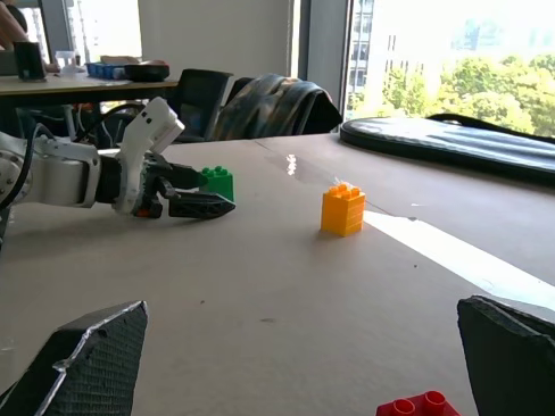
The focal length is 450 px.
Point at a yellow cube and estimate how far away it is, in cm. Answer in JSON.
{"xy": [345, 201], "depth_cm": 43.0}
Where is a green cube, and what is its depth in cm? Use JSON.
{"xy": [218, 177], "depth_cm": 48.4}
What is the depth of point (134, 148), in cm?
42.6
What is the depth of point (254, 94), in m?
1.20
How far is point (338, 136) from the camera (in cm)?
90.3
